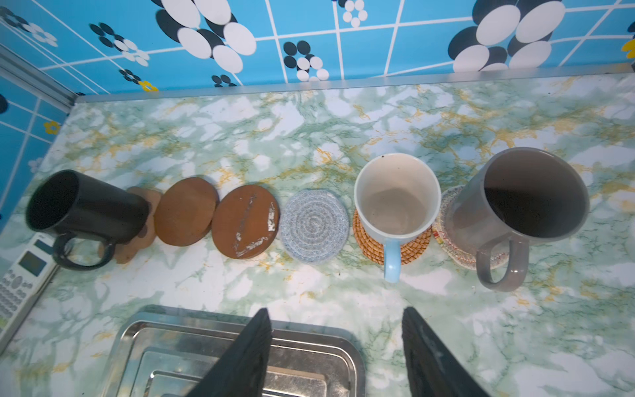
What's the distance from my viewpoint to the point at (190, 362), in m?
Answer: About 0.294 meters.
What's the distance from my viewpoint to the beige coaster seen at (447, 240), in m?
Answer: About 0.291 meters.
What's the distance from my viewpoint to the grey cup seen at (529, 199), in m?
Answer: About 0.236 meters.
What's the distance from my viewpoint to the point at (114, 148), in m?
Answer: About 0.453 meters.
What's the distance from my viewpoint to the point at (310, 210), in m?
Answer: About 0.334 meters.
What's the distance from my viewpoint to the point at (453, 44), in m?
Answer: About 0.370 meters.
